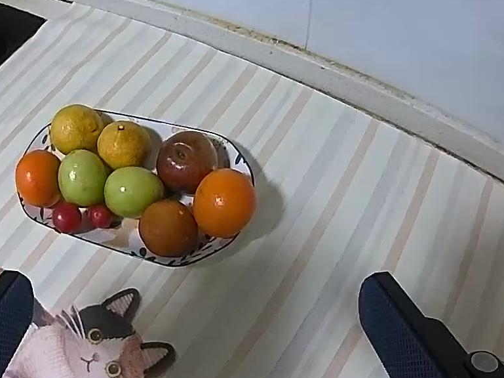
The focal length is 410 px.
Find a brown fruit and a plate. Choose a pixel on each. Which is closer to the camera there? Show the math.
Brown fruit: at (166, 225), depth ≈ 36.5 cm
Plate: at (122, 237), depth ≈ 41.3 cm
Comparison: 36.5 < 41.3
Closer: brown fruit
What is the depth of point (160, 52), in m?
0.573
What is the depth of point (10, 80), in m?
0.588
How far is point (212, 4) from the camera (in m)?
0.514
